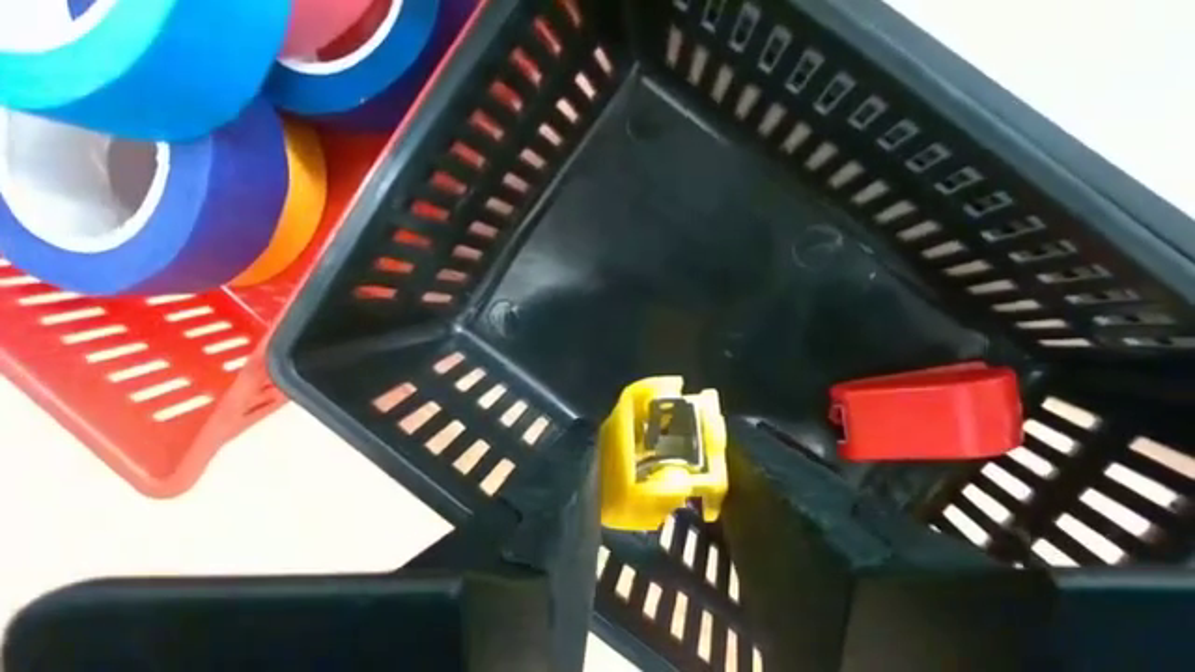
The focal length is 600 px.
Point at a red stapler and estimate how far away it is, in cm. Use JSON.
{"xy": [927, 415], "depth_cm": 13.3}
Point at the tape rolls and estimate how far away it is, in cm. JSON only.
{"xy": [142, 112], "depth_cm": 10.7}
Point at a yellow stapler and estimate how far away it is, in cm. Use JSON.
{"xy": [661, 448], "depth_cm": 9.7}
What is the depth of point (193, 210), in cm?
12.4
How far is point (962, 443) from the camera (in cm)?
13.1
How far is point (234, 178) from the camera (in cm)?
12.8
